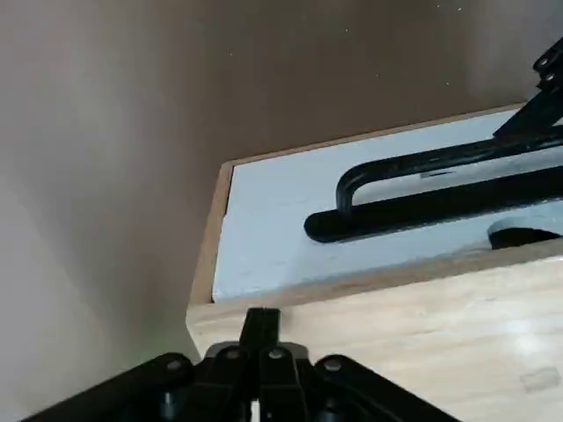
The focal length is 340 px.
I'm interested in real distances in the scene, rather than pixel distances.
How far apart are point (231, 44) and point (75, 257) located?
0.29 meters

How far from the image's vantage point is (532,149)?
17.4 cm

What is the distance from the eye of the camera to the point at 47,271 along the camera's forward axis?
1.279 ft

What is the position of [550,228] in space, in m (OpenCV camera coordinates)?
(0.141, 0.006, 0.179)

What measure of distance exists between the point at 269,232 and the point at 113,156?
0.20 m

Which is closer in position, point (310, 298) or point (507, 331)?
point (310, 298)

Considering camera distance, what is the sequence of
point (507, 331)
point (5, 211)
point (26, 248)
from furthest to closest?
point (26, 248) > point (5, 211) > point (507, 331)

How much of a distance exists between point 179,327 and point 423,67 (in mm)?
411

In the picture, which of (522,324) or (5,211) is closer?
(522,324)

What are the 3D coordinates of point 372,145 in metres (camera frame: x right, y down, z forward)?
(0.077, -0.061, 0.295)

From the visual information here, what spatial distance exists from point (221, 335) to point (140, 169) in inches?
8.92

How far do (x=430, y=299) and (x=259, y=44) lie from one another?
23.9 centimetres

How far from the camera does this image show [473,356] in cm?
19.4

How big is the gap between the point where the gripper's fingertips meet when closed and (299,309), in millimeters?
19

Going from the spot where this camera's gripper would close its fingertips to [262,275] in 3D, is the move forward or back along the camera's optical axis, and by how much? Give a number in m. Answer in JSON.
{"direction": "forward", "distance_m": 0.027}

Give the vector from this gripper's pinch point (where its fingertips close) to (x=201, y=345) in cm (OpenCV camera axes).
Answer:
(-3.2, 1.3, 1.2)

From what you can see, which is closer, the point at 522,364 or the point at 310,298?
the point at 310,298

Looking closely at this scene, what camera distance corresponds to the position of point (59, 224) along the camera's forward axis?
360mm

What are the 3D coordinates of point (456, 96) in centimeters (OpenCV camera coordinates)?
(16.3, -11.2, 31.7)

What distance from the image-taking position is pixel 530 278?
16.9cm

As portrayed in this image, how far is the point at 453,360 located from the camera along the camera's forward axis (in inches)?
7.65

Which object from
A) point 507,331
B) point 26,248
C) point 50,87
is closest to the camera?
point 507,331

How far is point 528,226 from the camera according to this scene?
18.2cm

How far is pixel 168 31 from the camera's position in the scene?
0.28 metres

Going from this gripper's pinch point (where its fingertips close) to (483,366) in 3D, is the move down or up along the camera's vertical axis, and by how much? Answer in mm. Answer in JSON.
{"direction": "down", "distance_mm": 38}

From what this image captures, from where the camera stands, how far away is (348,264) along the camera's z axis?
0.18 meters

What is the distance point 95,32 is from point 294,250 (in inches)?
9.59
